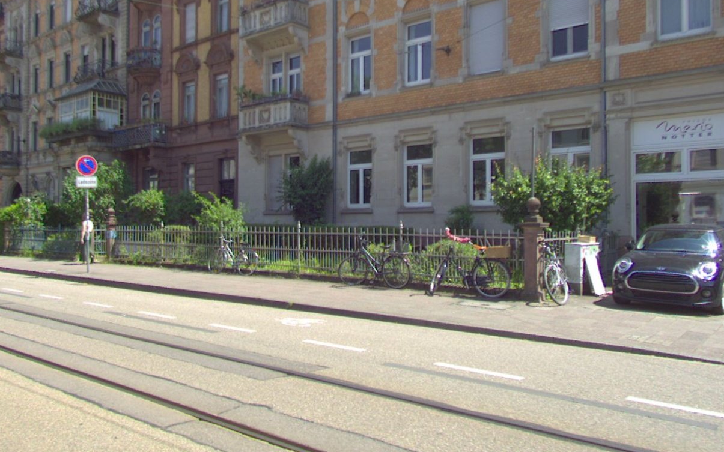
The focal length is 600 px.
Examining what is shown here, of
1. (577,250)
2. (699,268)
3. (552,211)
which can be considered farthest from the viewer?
(552,211)

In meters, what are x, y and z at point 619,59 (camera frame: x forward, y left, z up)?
(16.05, -6.69, 4.25)

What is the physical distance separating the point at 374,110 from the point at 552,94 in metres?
6.18

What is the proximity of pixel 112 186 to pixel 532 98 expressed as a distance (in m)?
15.8

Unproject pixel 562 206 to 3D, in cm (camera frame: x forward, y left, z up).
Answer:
(1354, -437, 44)

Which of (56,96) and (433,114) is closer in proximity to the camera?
(433,114)

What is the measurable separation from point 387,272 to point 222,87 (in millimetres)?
16339

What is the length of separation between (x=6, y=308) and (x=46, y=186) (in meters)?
30.4

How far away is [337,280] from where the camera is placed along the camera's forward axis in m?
14.0

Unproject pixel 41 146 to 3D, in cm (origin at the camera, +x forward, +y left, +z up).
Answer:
(3673, 2047, 491)

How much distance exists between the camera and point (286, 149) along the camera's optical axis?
23.5 metres

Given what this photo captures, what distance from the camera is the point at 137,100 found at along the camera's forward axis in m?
30.1

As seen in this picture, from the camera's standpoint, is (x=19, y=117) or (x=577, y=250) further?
(x=19, y=117)

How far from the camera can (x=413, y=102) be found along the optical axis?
65.5ft

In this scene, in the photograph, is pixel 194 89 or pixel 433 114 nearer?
pixel 433 114

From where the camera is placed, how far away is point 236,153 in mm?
25183

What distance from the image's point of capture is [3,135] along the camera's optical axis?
4019cm

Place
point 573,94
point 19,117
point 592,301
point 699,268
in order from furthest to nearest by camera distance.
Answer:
point 19,117
point 573,94
point 592,301
point 699,268

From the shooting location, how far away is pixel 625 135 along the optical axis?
629 inches

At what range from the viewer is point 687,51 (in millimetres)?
15121

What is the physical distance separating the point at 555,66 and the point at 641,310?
9.29 meters

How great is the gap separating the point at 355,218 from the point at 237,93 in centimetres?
719

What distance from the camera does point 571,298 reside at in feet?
36.0
